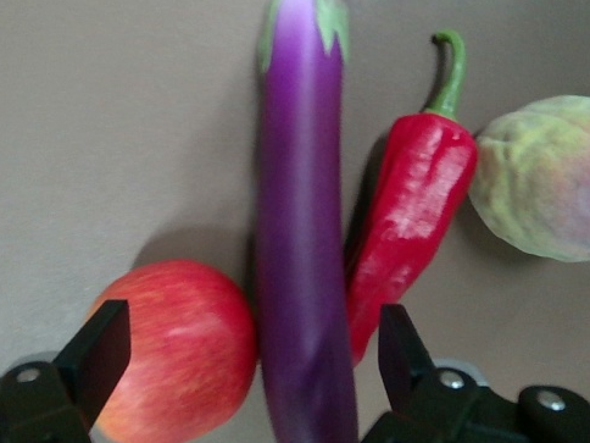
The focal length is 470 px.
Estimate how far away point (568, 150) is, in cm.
18.7
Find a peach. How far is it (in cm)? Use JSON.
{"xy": [566, 175], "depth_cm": 18.5}
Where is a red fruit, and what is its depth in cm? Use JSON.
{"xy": [176, 348], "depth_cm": 18.0}
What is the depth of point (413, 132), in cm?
21.1
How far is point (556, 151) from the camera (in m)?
0.189
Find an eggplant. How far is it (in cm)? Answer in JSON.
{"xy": [304, 199], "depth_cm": 19.6}
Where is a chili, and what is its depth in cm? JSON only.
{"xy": [413, 199], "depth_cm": 20.6}
